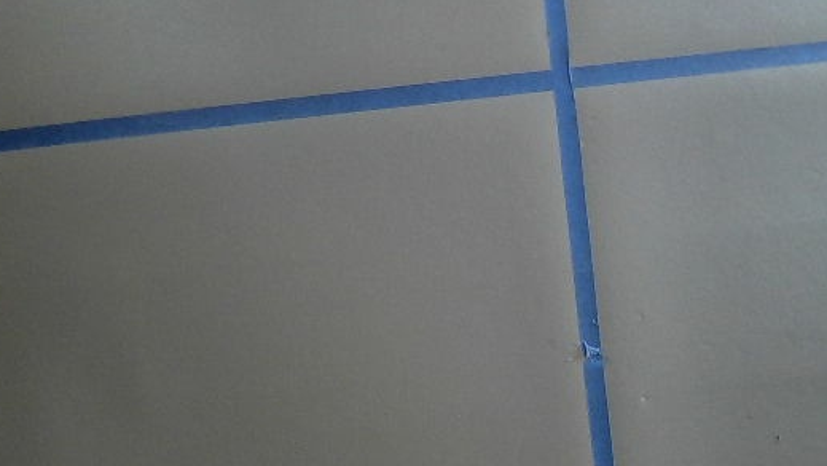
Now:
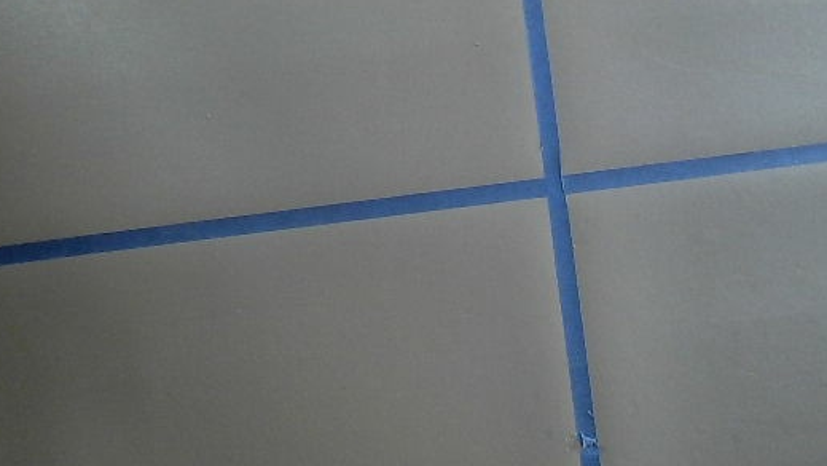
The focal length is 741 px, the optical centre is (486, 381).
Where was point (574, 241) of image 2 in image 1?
[581, 139]
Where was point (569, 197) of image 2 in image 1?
[577, 91]
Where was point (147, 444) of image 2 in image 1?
[128, 349]
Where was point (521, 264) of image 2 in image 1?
[525, 162]
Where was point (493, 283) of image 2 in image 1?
[494, 182]
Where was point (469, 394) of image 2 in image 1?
[468, 301]
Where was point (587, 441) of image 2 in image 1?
[591, 350]
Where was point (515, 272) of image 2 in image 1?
[518, 171]
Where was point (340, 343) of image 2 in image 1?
[332, 245]
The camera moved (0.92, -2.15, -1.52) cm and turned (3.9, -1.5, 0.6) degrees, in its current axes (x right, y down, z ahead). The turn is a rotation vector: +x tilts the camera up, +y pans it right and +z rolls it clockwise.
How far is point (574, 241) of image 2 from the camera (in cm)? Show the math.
Match in image 1: (581, 139)
Lens distortion: small
With the camera's turn undone = (581, 139) rotated by (-3.9, 1.5, -0.6) degrees = (596, 192)
Shift in y = 192 - 241 = -49 px
Pixels from centre = 192 - 381 = -189 px
Depth = (focal length · move down - pixels from centre · move ahead) / shift = (741 · (-2.15) - (-189) · (-1.52)) / (-49) = (-1593.15 - 287.28) / (-49) = -1880.43 / (-49) = 38.4 cm
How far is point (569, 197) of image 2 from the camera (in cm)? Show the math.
Match in image 1: (577, 91)
Lens distortion: small
With the camera's turn undone = (577, 91) rotated by (-3.9, 1.5, -0.6) degrees = (592, 146)
Shift in y = 146 - 197 = -51 px
Pixels from centre = 146 - 381 = -235 px
Depth = (focal length · move down - pixels from centre · move ahead) / shift = (741 · (-2.15) - (-235) · (-1.52)) / (-51) = (-1593.15 - 357.2) / (-51) = -1950.35 / (-51) = 38.2 cm
